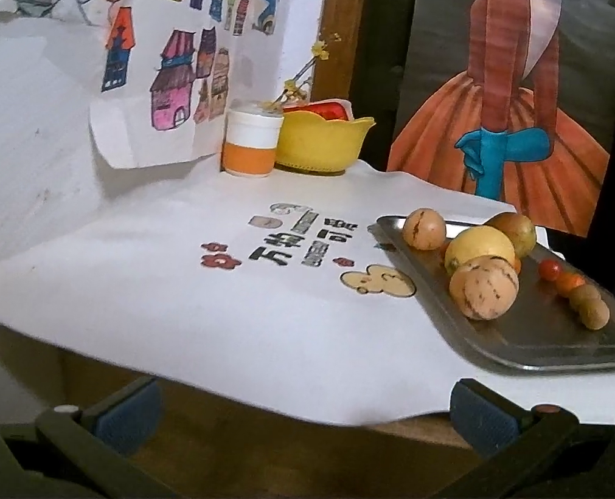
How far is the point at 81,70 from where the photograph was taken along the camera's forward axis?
322 mm

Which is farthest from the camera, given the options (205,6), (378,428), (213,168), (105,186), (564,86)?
(564,86)

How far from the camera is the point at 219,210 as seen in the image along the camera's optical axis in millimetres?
479

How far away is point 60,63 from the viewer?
0.966 ft

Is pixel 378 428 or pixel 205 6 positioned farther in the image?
pixel 205 6

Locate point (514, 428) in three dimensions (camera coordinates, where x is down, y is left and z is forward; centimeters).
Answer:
(4.4, -5.2, 9.7)

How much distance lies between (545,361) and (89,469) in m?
0.261

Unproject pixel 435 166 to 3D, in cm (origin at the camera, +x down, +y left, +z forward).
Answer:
(-21.5, -32.7, 111.0)

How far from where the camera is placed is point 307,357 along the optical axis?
240 millimetres

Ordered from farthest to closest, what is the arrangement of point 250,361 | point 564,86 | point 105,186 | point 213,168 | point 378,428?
point 564,86 → point 213,168 → point 105,186 → point 250,361 → point 378,428

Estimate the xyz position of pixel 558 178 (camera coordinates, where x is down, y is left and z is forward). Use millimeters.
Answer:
(-195, -669, 1063)

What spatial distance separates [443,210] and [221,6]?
43.6 centimetres

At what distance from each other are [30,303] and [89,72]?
20.9 centimetres

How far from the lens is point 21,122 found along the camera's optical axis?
0.271 m

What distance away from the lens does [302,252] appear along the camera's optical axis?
39.8cm

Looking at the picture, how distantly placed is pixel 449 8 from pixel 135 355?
1.097 meters

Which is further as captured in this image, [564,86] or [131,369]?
[564,86]

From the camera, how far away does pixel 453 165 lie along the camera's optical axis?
1.100 meters

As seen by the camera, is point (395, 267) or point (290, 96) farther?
point (290, 96)

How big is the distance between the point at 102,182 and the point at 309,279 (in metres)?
0.218

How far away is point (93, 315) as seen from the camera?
23.9 cm

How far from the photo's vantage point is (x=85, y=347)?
0.210m

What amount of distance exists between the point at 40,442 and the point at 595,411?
0.275 meters
